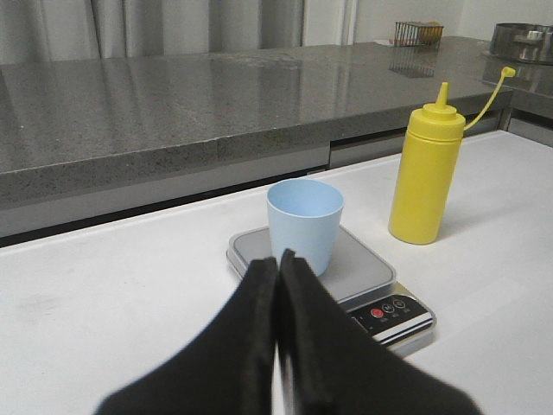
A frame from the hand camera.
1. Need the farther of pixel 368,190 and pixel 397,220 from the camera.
pixel 368,190
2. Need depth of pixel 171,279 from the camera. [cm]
47.7
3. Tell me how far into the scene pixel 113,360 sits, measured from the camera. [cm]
37.9
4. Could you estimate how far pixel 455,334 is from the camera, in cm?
42.0
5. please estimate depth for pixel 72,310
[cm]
43.0
